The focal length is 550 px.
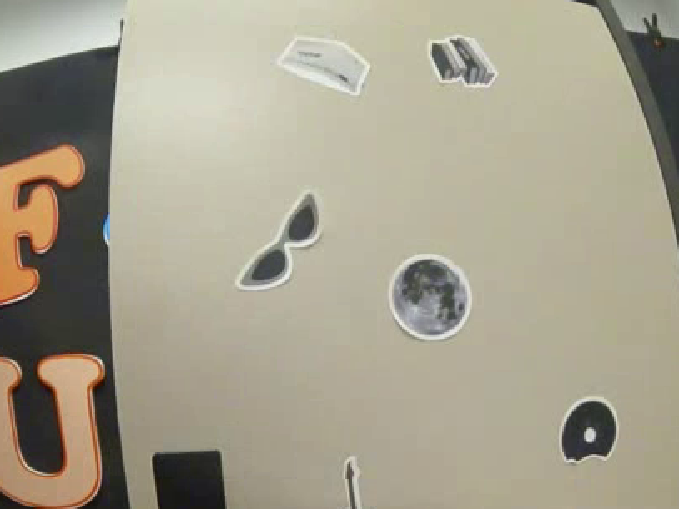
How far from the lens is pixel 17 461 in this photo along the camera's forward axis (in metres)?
0.70

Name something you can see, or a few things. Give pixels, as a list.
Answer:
- pale shoe cabinet door (399,408)

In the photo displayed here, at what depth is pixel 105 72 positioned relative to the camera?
0.87 m

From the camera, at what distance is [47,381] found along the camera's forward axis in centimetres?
72.8

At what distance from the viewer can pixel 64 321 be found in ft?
2.46

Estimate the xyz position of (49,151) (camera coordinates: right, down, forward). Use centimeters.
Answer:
(-48.5, -21.8, 82.5)

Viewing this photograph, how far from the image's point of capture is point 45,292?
0.76 metres

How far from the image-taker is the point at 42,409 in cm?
71.9

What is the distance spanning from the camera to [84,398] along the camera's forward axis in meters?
0.72

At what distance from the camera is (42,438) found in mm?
708
